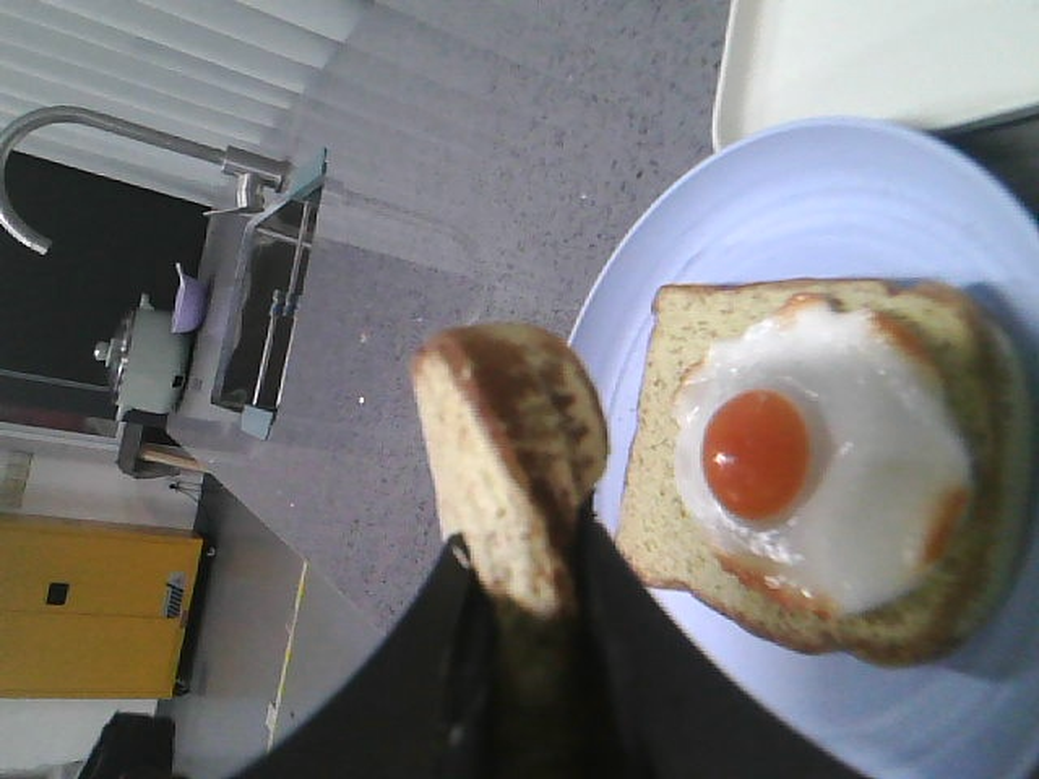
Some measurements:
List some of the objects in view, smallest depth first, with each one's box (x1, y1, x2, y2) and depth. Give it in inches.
1. toast slice: [412, 325, 620, 779]; 3.9 in
2. toast slice: [617, 279, 1029, 665]; 7.8 in
3. fried egg: [674, 295, 972, 615]; 8.6 in
4. white tray: [713, 0, 1039, 149]; 9.9 in
5. white plate: [571, 118, 1039, 779]; 10.0 in
6. metal faucet: [0, 105, 289, 255]; 47.1 in
7. silver metal pot: [94, 295, 190, 419]; 68.9 in

